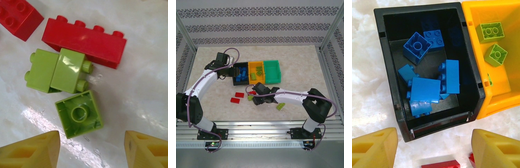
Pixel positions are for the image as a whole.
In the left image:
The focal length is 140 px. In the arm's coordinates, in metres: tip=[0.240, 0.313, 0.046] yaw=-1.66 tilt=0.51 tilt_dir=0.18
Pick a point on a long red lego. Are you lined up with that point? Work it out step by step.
Long red lego: at (84, 42)
Where the gripper would land: (95, 130)
Error right in the image ≈ -0.007 m
Error up in the image ≈ 0.068 m
Image right, in the arm's axes = (cos(yaw), sin(yaw)) = (cos(-1.66), sin(-1.66)) = (-0.089, -0.996)
Image up, in the arm's axes = (-sin(yaw), cos(yaw)) = (0.996, -0.089)
Move = error right × image right + error up × image up = -0.007 × (-0.089, -0.996) + 0.068 × (0.996, -0.089) = (0.068, 0.001) m
New position = tip + move = (0.240, 0.313) + (0.068, 0.001) = (0.308, 0.314) m
Distance to move = √(0.068² + 0.001²) = 0.068 m
Lined up (within 0.02 m)? 0.068 ≥ 0.02, so no
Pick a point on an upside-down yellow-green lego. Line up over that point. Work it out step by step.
Upside-down yellow-green lego: at (79, 113)
Where the gripper would land: (95, 130)
Error right in the image ≈ -0.016 m
Error up in the image ≈ 0.011 m
Image right, in the arm's axes = (cos(yaw), sin(yaw)) = (cos(-1.66), sin(-1.66)) = (-0.089, -0.996)
Image up, in the arm's axes = (-sin(yaw), cos(yaw)) = (0.996, -0.089)
Move = error right × image right + error up × image up = -0.016 × (-0.089, -0.996) + 0.011 × (0.996, -0.089) = (0.012, 0.015) m
New position = tip + move = (0.240, 0.313) + (0.012, 0.015) = (0.252, 0.328) m
Distance to move = √(0.012² + 0.015²) = 0.019 m
Already lined up (within 0.02 m)? 0.019 < 0.02, so yes
